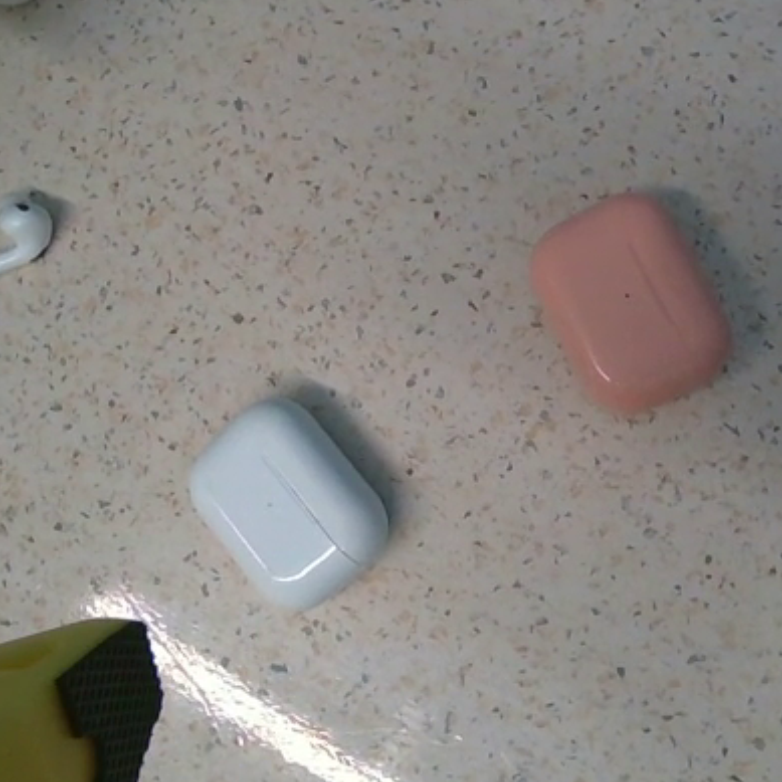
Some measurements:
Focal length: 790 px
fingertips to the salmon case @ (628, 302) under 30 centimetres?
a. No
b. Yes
b. Yes
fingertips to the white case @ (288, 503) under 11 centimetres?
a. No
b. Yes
a. No
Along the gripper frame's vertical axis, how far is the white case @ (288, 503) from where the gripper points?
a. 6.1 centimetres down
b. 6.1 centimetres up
a. 6.1 centimetres down
